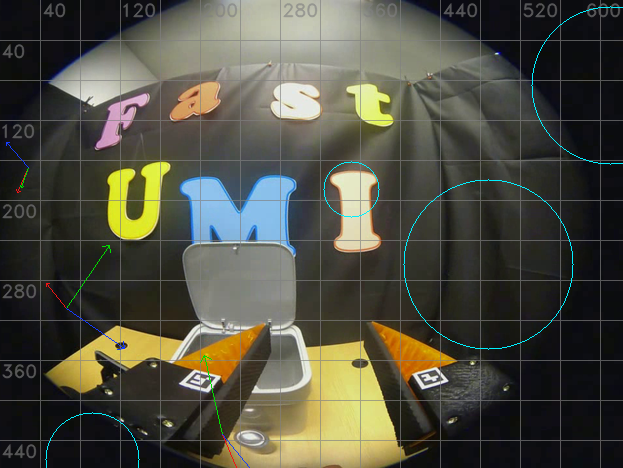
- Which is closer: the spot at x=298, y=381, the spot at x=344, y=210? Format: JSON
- {"result": "spot at x=298, y=381"}
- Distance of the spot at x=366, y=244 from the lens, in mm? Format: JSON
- {"result_mm": 672}
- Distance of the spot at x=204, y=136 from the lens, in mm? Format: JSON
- {"result_mm": 554}
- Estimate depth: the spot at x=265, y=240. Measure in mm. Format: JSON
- {"result_mm": 603}
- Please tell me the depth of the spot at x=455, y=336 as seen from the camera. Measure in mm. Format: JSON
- {"result_mm": 578}
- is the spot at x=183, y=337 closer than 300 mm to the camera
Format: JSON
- {"result": false}
